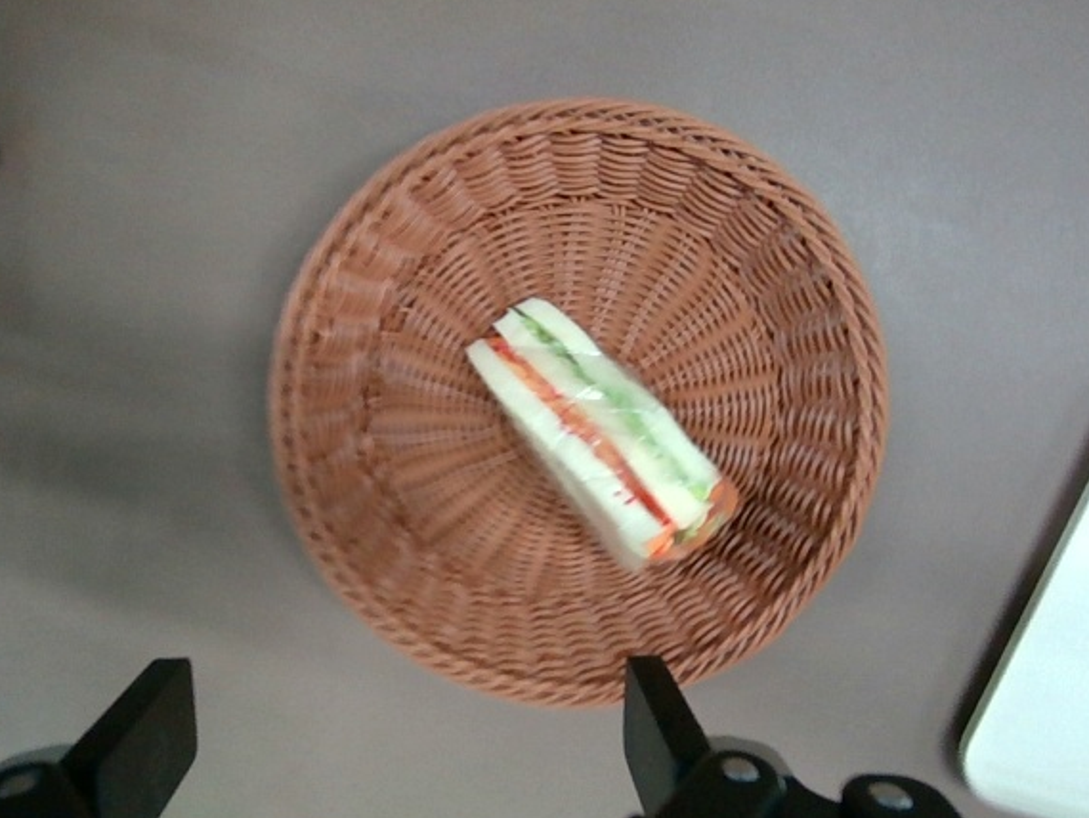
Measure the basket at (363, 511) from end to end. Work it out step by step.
Physical size ≈ 28.8 cm
Edge pixels: (272, 402), (885, 402)
Size in the image = 885 - 272 = 613 px
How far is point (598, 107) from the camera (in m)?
0.323
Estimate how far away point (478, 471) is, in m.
0.398
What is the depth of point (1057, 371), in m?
0.392
